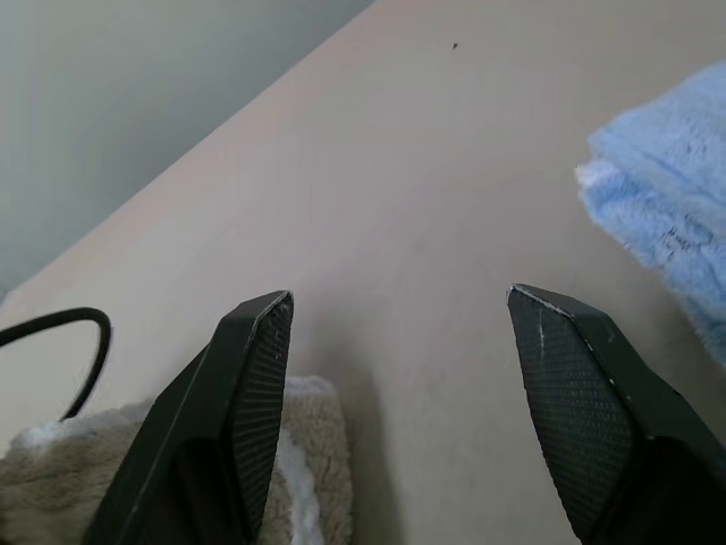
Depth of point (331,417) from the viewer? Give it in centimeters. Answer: approximately 14.6 cm
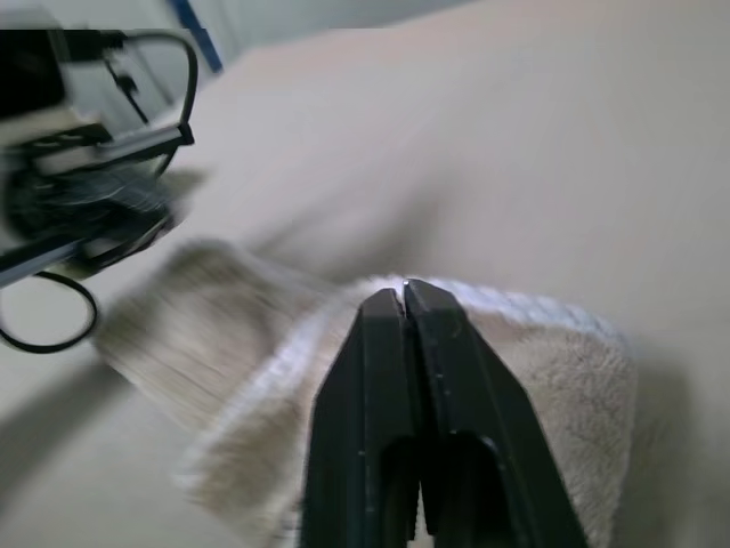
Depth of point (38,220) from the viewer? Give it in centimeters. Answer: approximately 18.8 cm
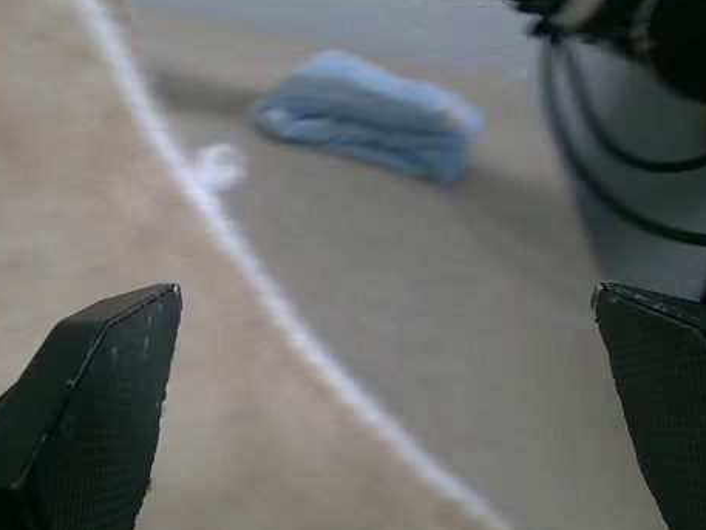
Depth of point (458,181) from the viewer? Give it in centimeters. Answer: approximately 42.1 cm
